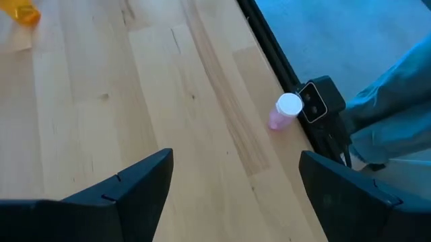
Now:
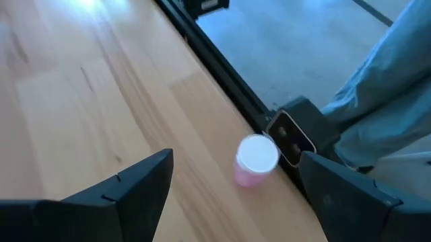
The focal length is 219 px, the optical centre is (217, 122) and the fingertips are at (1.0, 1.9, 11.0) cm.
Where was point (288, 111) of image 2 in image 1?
[315, 83]
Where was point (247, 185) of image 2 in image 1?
[276, 128]
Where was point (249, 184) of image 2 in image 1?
[277, 128]
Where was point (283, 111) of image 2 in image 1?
[311, 82]
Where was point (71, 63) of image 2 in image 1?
[163, 24]
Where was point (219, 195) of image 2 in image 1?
[256, 132]
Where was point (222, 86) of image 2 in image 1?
[269, 59]
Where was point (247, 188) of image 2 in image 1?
[276, 131]
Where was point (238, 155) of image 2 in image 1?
[278, 103]
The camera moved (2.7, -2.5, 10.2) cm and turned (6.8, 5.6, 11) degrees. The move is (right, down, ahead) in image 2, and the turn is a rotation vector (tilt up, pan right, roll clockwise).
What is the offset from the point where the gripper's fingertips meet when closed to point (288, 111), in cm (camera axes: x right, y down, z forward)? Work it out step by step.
In image 1: (315, 83)
Lens distortion: small
With the camera's turn undone = (315, 83) rotated by (-6.8, -5.6, -11) degrees = (283, 95)
Disparity in y = 95 − 111 = -16 px
Pixels from centre = 95 − 122 = -27 px
Depth = (focal length × move down − pixels from centre × move ahead) / disparity = (219 × (-2.5) − (-27) × 10.2) / (-16) = (-547.5 − (-275.4)) / (-16) = -272.1 / (-16) = 17.0 cm
Right of the camera = (x − centre x) × depth / focal length = (288 − 217) × 17.0 / 219 = 5.5 cm
Down from the camera = (y − centre y) × depth / focal length = (111 − 122) × 17.0 / 219 = -0.9 cm
Offset = (right, down, depth) − fingertips = (5.5, -0.9, 17.0) − (1.0, 1.9, 11.0) = (4.5, -2.8, 6.0) cm
Between the fingers? no
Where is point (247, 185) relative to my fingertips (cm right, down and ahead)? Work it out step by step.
In image 1: (276, 128)
Lens distortion: small
With the camera's turn undone = (276, 128) rotated by (-6.8, -5.6, -11) degrees = (257, 144)
Disparity in y = 144 − 185 = -41 px
Pixels from centre = 144 − 122 = 22 px
Depth = (focal length × move down − pixels from centre × move ahead) / disparity = (219 × (-2.5) − 22 × 10.2) / (-41) = (-547.5 − 224.4) / (-41) = -771.9 / (-41) = 18.8 cm
Right of the camera = (x − centre x) × depth / focal length = (247 − 217) × 18.8 / 219 = 2.6 cm
Down from the camera = (y − centre y) × depth / focal length = (185 − 122) × 18.8 / 219 = 5.4 cm
Offset = (right, down, depth) − fingertips = (2.6, 5.4, 18.8) − (1.0, 1.9, 11.0) = (1.6, 3.5, 7.8) cm
Between the fingers? no
